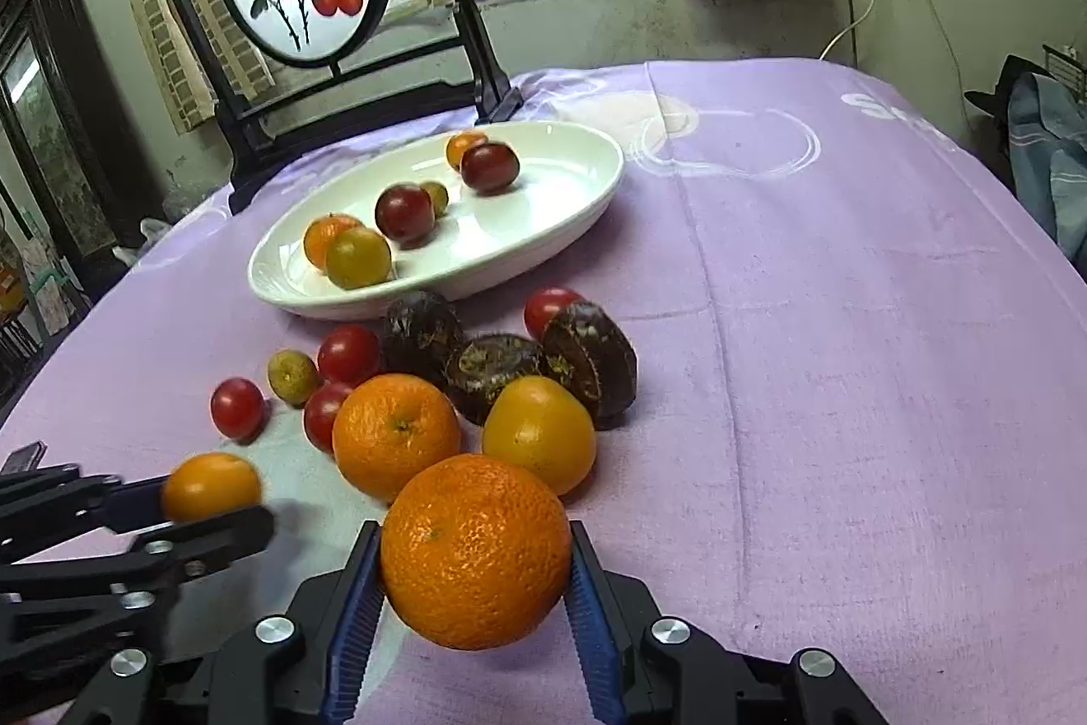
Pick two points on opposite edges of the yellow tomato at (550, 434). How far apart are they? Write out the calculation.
True size ~ 3.7 cm
Edges: (494, 403), (594, 459)
Size in the image = sqrt((594 - 494)**2 + (459 - 403)**2) = 115 px
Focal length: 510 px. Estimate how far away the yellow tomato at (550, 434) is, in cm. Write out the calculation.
Distance from the camera = focal length * true size / size in the image = 510 * 3.7 / 115 = 16.4 cm
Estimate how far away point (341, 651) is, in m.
0.075
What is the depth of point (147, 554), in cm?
11.8
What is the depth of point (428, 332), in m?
0.208
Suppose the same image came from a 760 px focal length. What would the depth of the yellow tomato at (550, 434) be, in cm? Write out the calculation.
Distance from the camera = focal length * true size / size in the image = 760 * 3.7 / 115 = 24.5 cm
